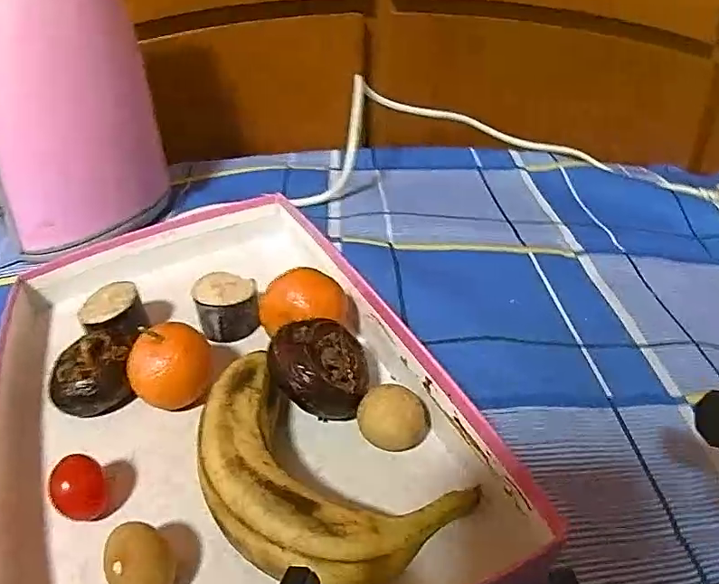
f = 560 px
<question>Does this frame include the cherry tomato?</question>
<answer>Yes.</answer>
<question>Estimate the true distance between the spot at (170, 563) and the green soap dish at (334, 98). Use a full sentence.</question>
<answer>I don't see a green soap dish.</answer>
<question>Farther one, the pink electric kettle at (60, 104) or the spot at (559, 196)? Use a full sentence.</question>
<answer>Between the pink electric kettle at (60, 104) and the spot at (559, 196), the object deeper in the scene is the spot at (559, 196).</answer>
